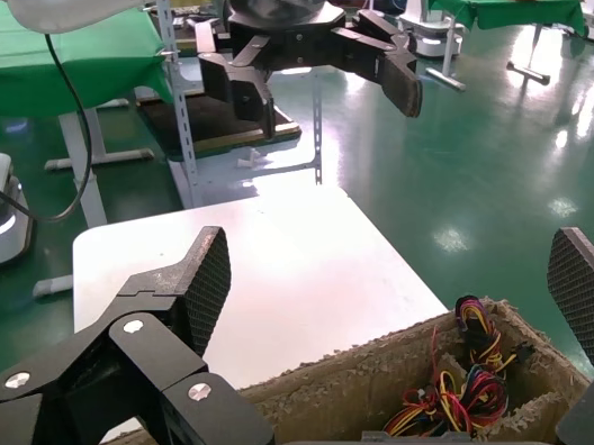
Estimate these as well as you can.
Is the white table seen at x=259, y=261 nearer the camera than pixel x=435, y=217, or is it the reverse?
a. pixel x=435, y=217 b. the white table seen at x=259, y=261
b. the white table seen at x=259, y=261
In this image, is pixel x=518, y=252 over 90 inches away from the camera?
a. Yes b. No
b. No
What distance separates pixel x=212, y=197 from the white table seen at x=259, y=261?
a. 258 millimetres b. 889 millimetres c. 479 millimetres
b. 889 millimetres
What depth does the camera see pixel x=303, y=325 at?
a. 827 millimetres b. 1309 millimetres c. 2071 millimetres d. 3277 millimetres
a. 827 millimetres
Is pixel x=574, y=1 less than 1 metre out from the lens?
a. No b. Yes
a. No
